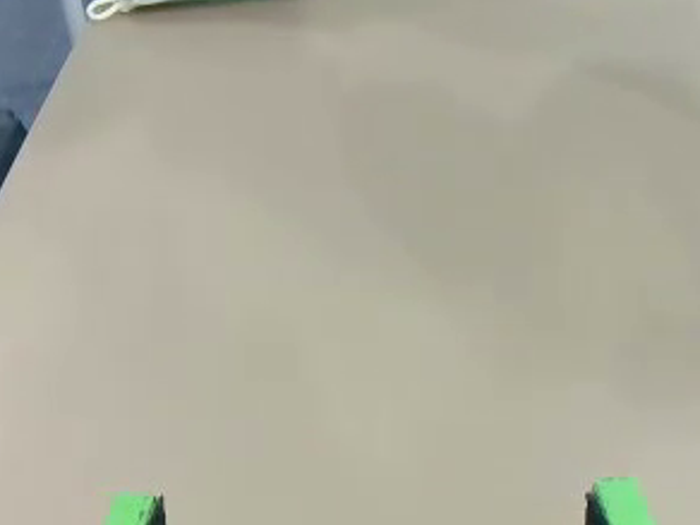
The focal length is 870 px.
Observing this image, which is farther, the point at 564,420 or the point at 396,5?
the point at 396,5

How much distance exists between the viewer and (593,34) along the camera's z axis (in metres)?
0.69

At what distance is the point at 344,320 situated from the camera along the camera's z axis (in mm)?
489

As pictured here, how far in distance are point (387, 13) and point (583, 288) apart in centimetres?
35.1

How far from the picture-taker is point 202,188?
580mm

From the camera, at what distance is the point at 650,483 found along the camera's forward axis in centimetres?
40.1

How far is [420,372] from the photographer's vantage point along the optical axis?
46.0 centimetres

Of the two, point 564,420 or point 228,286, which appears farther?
point 228,286

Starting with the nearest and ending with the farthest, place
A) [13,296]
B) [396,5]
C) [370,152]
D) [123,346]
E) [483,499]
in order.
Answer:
[483,499] → [123,346] → [13,296] → [370,152] → [396,5]

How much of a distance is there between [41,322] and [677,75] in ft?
1.65

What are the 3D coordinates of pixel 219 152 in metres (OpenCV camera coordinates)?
(-0.092, -0.078, 0.608)

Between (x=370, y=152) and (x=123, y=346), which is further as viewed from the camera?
(x=370, y=152)

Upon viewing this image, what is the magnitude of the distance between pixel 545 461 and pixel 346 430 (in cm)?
10.2

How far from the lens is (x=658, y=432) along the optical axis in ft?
1.38

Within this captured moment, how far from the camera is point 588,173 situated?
0.57 meters

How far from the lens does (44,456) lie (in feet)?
1.43

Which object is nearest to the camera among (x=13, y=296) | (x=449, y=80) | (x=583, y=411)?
(x=583, y=411)

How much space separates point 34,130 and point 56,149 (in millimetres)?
40

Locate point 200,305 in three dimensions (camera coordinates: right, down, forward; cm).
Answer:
(-8.8, 2.5, 50.5)

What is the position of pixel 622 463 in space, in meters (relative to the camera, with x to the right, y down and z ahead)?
(0.135, 0.100, 0.411)

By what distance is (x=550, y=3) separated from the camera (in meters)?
0.74

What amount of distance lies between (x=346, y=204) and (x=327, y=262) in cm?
5.3

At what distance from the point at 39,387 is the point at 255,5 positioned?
428 millimetres
